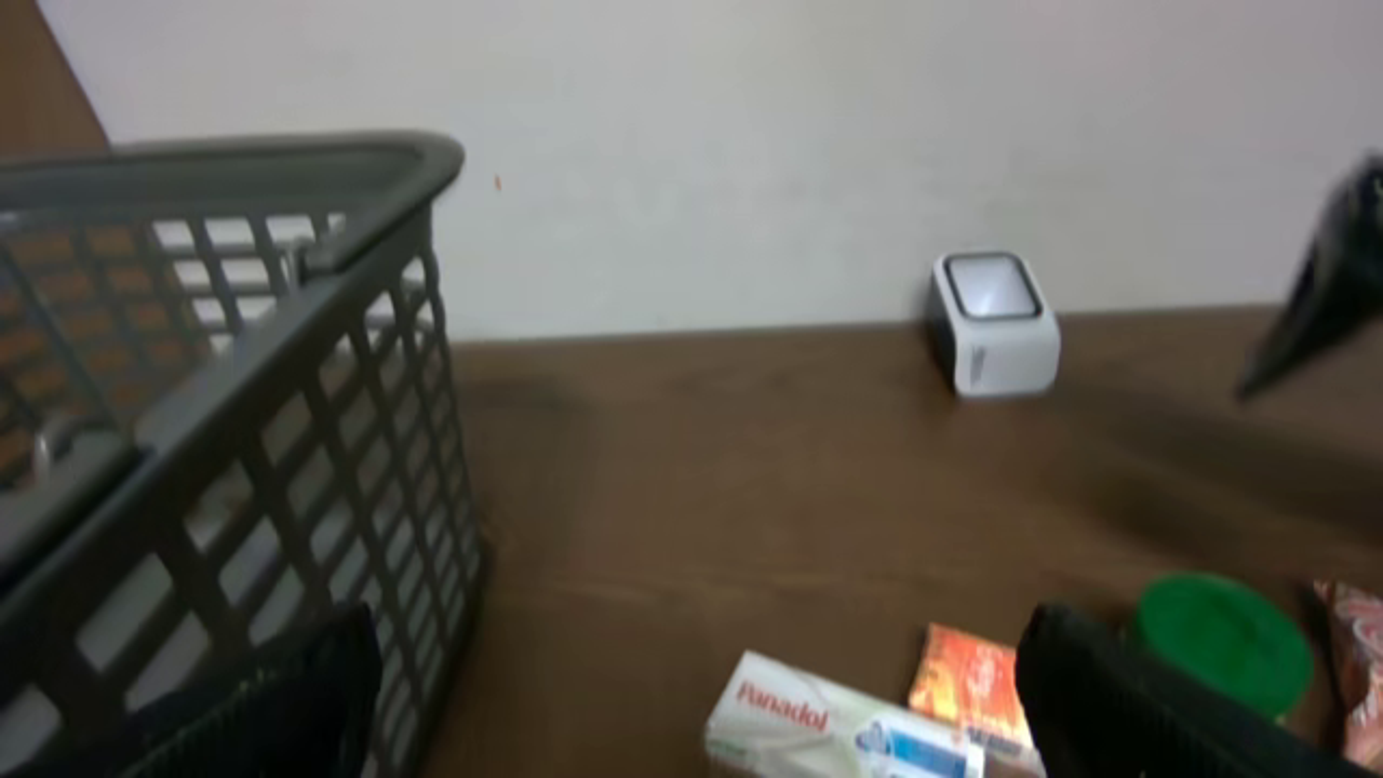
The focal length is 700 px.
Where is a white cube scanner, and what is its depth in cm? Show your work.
Pixel: (990, 323)
Opposite edges: (992, 253), (992, 396)
Apparent span = 396 - 253 = 143 px
Physical span: about 12.8 cm
Depth = focal length * physical span / apparent span = 700 * 12.8 / 143 = 62.7 cm
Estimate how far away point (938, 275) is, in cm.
61.1
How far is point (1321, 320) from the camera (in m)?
0.228
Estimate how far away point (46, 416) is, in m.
0.388
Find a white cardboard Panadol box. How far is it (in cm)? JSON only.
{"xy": [794, 727], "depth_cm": 34.5}
